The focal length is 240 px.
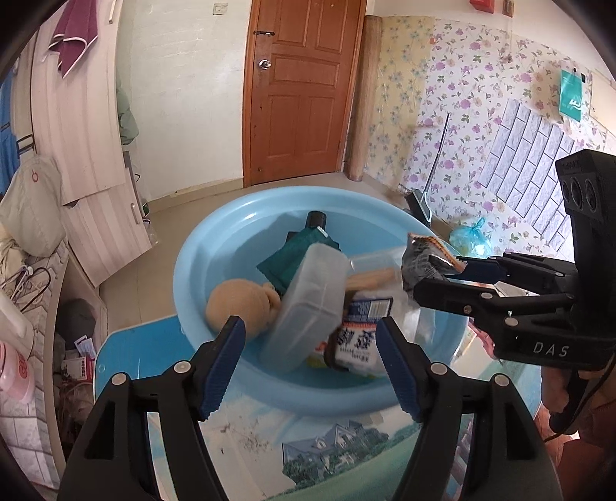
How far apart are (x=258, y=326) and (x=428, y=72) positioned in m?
1.78

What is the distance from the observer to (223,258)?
0.731 ft

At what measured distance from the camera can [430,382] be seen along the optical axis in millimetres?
66

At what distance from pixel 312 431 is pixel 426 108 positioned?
1.75m

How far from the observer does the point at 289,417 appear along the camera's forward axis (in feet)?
0.57

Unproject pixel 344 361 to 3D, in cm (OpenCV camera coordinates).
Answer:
(2.3, 6.6, 14.0)

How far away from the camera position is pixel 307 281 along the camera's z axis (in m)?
0.14

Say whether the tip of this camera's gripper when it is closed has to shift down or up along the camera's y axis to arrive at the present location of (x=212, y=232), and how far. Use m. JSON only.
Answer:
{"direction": "up", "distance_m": 0.060}

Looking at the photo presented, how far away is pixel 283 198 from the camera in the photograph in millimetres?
277

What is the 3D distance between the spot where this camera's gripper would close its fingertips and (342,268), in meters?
0.05

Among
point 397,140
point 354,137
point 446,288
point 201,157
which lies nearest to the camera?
point 446,288

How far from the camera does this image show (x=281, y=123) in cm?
140.7

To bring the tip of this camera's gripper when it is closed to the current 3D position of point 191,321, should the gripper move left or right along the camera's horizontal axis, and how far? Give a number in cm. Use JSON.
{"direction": "left", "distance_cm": 7.5}

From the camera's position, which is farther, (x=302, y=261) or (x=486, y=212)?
(x=486, y=212)

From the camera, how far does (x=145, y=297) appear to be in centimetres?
85.5

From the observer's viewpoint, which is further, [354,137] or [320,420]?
[354,137]

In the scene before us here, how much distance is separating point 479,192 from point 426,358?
151.9 cm

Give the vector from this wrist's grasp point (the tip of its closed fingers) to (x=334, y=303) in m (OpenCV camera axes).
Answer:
(0.016, -0.008, 0.008)

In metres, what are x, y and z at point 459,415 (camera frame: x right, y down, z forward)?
(0.044, 0.046, 0.047)

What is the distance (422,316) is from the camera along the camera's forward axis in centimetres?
14.3

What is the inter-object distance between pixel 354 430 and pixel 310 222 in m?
0.23

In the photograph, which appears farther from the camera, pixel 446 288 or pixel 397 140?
pixel 397 140

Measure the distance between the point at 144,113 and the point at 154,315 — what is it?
1.09m

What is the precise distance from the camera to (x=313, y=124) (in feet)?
5.00

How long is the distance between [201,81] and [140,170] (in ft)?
2.12

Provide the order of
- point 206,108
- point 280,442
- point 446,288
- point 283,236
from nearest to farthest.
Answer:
1. point 446,288
2. point 280,442
3. point 283,236
4. point 206,108

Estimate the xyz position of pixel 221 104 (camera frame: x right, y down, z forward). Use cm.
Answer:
(-52.4, -92.1, 112.6)
